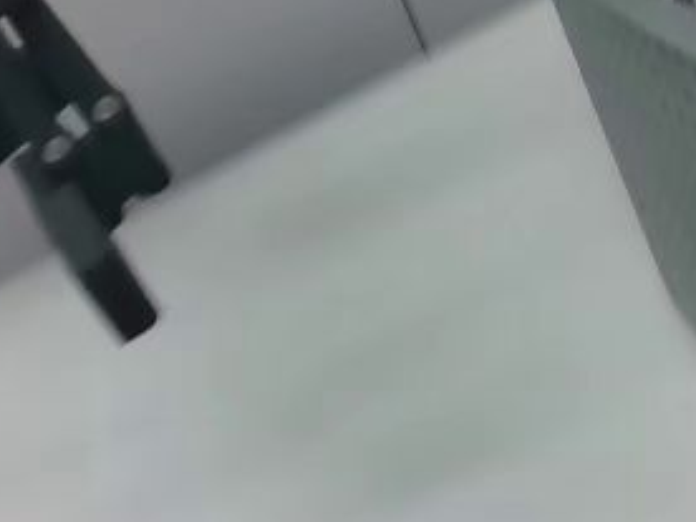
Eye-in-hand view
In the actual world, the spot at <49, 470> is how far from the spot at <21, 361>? roughly 9.3 centimeters
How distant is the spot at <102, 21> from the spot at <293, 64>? roughly 10.6 centimeters
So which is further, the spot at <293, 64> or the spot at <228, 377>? the spot at <293, 64>
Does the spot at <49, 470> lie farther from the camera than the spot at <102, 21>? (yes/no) no
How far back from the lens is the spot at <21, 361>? roughly 67.3 centimeters
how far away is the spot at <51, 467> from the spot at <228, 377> roughly 7.8 centimeters
